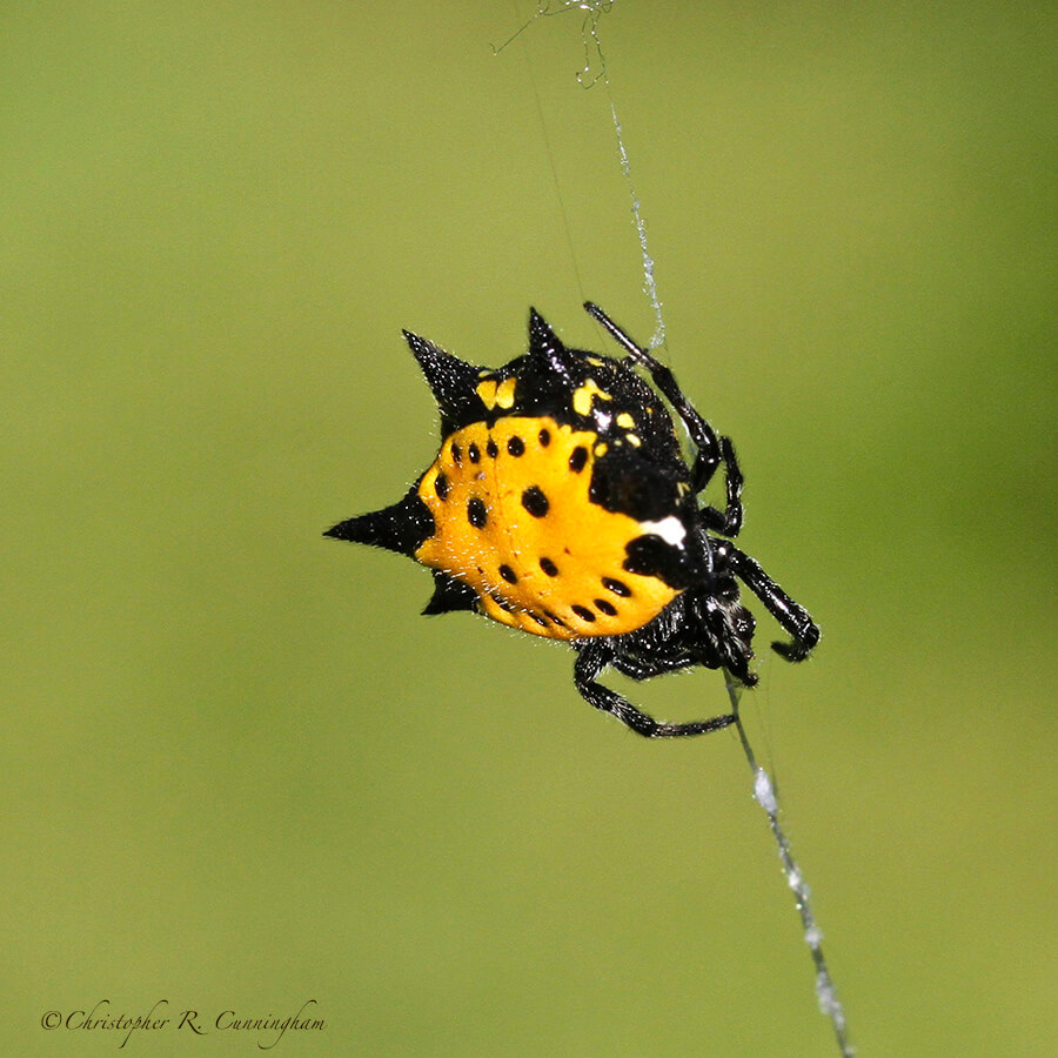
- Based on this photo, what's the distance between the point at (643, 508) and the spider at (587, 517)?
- roughly 0.1 centimetres
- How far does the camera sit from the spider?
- It's roughly 3.1 centimetres from the lens.
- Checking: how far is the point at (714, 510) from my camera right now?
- About 3.4 centimetres from the camera.
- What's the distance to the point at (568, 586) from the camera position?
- Roughly 3.2 centimetres from the viewpoint.
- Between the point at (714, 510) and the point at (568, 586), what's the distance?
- ~0.4 centimetres
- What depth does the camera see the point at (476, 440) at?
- I'd say 3.3 centimetres.
